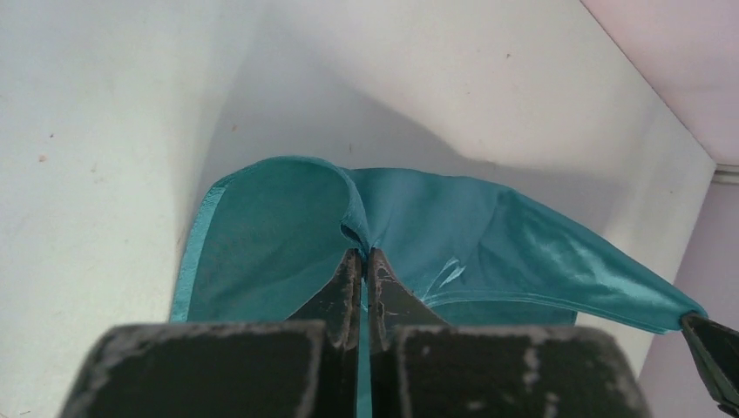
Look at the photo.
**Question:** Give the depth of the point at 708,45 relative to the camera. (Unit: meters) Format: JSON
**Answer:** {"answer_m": 0.367}

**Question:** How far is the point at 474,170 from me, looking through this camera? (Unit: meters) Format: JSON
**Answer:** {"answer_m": 0.320}

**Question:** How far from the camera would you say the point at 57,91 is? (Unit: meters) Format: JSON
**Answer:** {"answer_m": 0.164}

